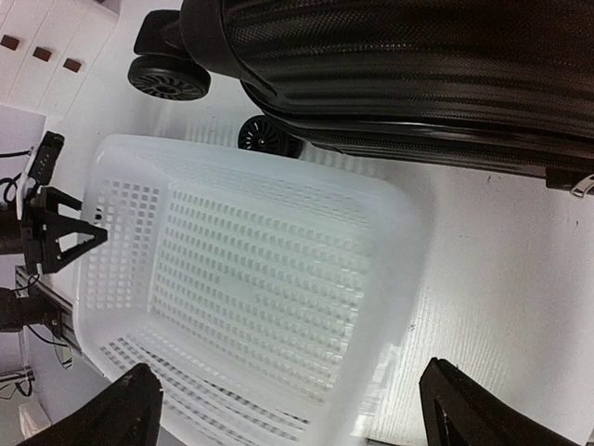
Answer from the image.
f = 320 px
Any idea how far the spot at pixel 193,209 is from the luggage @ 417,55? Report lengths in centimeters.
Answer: 32.9 centimetres
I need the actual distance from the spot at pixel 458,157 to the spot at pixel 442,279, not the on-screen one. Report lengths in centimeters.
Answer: 13.0 centimetres
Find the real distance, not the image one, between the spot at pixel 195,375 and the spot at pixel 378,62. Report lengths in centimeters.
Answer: 37.8 centimetres
